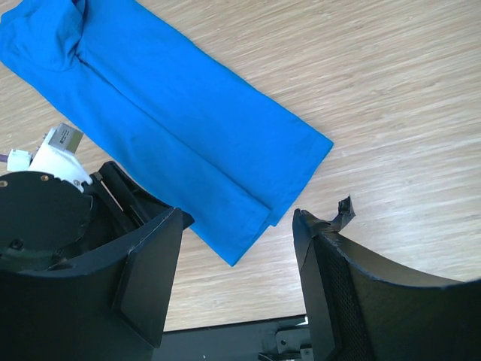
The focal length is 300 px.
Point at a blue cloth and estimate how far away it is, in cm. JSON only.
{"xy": [211, 146], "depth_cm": 42.7}
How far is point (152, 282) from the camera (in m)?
0.10
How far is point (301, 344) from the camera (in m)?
0.37
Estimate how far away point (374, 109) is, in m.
0.37
